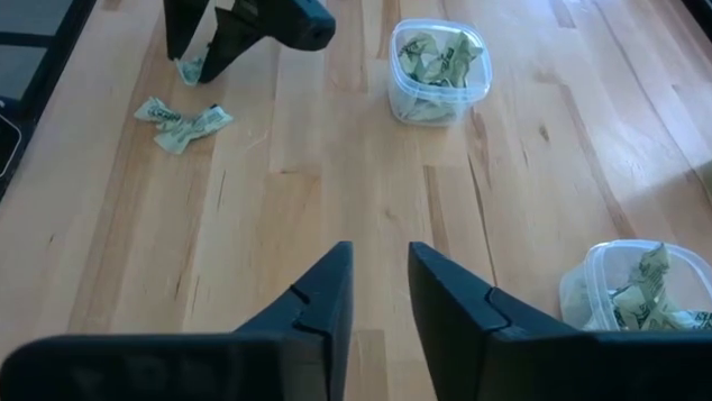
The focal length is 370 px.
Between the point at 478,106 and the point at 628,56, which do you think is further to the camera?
the point at 628,56

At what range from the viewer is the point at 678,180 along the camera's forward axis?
34.8 centimetres

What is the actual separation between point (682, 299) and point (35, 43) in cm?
55.3

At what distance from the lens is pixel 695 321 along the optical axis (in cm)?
21.7

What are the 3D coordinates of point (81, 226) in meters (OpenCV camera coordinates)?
(-0.197, 0.019, 0.258)

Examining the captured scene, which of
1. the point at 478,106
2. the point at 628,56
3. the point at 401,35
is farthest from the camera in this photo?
the point at 628,56

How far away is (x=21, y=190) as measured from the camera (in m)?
0.265

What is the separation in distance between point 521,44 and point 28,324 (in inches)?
20.00

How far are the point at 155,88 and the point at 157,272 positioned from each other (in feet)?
0.564

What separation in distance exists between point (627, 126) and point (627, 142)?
22 millimetres

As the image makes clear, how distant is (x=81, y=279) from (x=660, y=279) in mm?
384

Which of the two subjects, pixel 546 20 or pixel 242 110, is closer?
pixel 242 110

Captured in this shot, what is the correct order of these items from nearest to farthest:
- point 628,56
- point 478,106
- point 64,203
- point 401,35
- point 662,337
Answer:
point 662,337 < point 64,203 < point 401,35 < point 478,106 < point 628,56

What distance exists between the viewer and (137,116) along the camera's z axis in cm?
30.2

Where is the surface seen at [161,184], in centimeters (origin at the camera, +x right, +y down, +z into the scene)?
(-15.1, -1.2, 28.1)

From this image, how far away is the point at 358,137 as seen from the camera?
325 millimetres

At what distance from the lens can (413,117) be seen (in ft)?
1.079

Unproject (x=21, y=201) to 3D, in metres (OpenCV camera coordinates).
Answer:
(-0.242, 0.001, 0.261)

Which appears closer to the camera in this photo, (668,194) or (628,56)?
(668,194)

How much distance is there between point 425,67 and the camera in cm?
32.1

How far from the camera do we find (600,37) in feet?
1.443

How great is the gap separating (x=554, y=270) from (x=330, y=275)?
0.267 meters

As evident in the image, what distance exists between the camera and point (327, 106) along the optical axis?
1.107 ft
